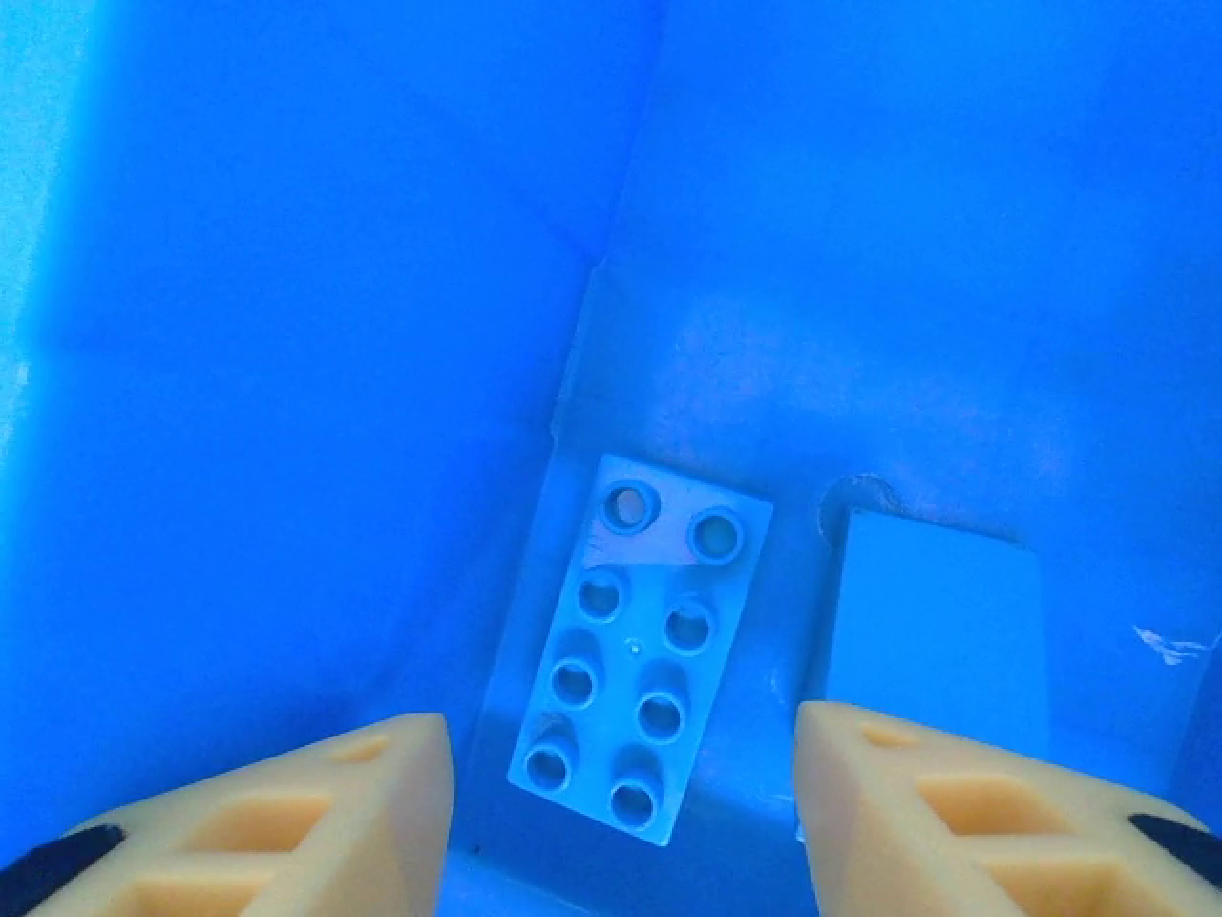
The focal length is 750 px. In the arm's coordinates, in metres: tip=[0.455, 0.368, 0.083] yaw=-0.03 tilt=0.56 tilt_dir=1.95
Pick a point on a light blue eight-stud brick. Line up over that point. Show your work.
Light blue eight-stud brick: pixel (640, 648)
Spot straight below the gripper: (671, 677)
Gap right in the picture ≈ -0.006 m
Gap up in the picture ≈ 0.005 m
Picture right, in the arm's axes = (cos(yaw), sin(yaw)) = (cos(-0.03), sin(-0.03)) = (1.000, -0.030)
Picture up, in the arm's axes = (-sin(yaw), cos(yaw)) = (0.030, 1.000)
Move = gap right × picture right + gap up × picture up = -0.006 × (1.000, -0.030) + 0.005 × (0.030, 1.000) = (-0.006, 0.005) m
Target = tip + move = (0.455, 0.368) + (-0.006, 0.005) = (0.449, 0.373) m
Distance to move = √((-0.006)² + 0.005²) = 0.008 m
Lined up already (within 0.02 m)? 0.008 < 0.02, so yes
